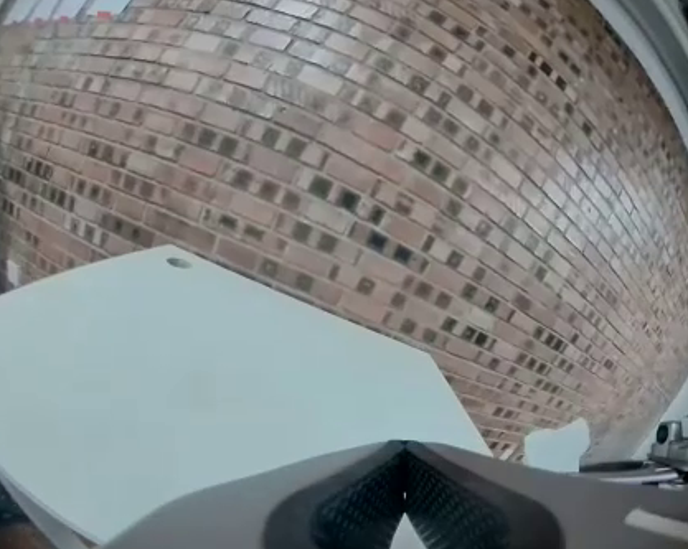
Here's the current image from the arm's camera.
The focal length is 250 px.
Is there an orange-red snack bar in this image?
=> no
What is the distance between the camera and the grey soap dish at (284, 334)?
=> grey soap dish not found
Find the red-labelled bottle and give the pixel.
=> not in frame
